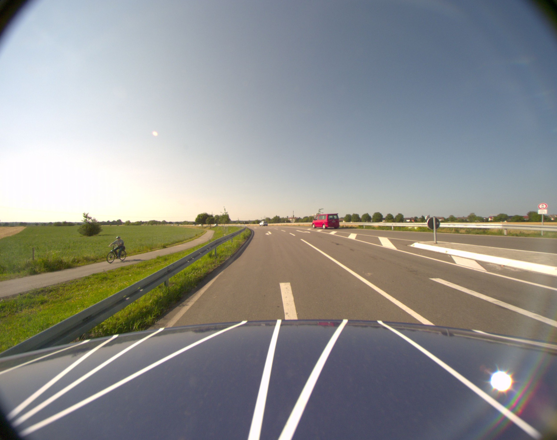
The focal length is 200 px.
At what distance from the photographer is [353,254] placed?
8530mm

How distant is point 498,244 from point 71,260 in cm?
2398

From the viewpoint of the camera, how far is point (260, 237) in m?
17.6

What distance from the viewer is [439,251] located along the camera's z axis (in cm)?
806

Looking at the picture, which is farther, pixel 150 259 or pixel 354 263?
pixel 150 259

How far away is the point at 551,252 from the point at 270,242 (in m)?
12.7

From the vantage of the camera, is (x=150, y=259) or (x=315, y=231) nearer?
(x=150, y=259)

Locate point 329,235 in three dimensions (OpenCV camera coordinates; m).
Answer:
(4.47, 1.16, 17.35)

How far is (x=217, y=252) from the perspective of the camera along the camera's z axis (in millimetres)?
9778

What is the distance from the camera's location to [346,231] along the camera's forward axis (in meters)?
20.4

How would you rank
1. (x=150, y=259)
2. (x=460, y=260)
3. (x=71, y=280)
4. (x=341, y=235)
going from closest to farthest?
(x=460, y=260)
(x=71, y=280)
(x=150, y=259)
(x=341, y=235)

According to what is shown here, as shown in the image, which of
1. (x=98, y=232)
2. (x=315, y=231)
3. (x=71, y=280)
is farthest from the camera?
(x=98, y=232)

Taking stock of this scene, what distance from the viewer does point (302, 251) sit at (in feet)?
32.6

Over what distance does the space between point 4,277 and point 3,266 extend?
134 cm

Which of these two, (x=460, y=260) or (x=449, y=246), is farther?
(x=449, y=246)

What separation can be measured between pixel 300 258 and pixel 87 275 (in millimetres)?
10249

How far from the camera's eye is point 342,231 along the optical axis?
21.5 metres

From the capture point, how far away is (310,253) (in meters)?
9.09

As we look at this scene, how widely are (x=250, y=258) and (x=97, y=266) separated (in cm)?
1075

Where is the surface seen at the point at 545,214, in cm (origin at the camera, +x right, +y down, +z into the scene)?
(2573, -77, 1892)

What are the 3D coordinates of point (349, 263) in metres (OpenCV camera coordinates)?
(2.50, 1.49, 6.98)

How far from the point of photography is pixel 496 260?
6153mm

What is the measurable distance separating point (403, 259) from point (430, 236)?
9.33 metres
